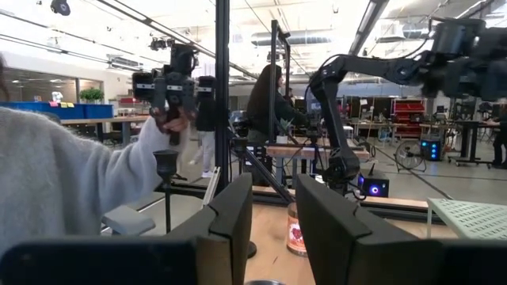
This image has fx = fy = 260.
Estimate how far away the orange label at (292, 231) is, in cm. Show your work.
Actual size: about 6.6 cm
Edge pixels: (289, 217), (297, 250)
Size in pixels = sqrt((297 - 289)^2 + (250 - 217)^2) = 34 px
Depth = focal length * actual size / size in pixels = 260 * 6.6 / 34 = 50.5 cm
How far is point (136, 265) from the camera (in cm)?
3.4
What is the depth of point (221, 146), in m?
0.841
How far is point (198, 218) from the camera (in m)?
0.067
